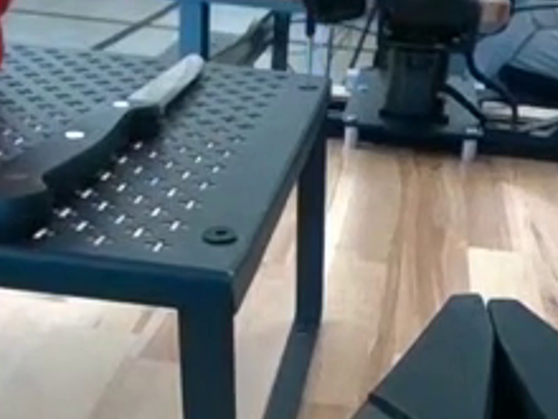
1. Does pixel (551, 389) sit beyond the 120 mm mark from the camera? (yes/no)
no
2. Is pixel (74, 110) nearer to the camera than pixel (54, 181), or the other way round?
pixel (54, 181)
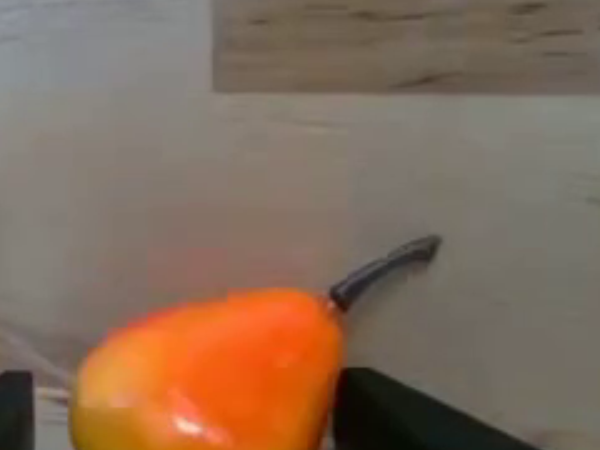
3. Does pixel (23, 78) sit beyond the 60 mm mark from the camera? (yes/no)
yes
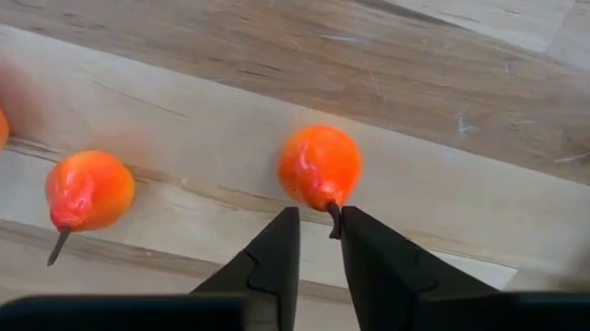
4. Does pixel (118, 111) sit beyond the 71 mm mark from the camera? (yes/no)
yes
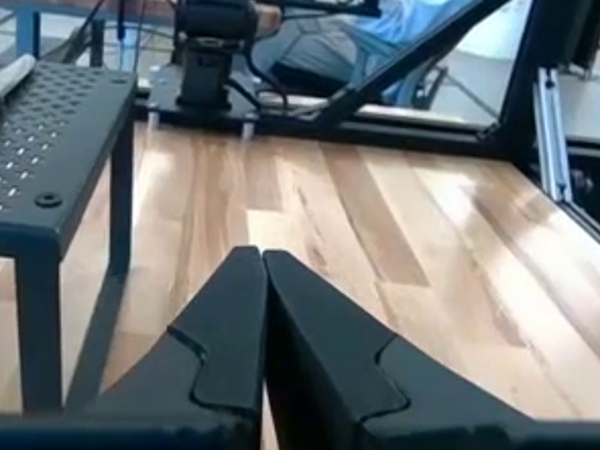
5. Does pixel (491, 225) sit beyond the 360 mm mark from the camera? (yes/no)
yes
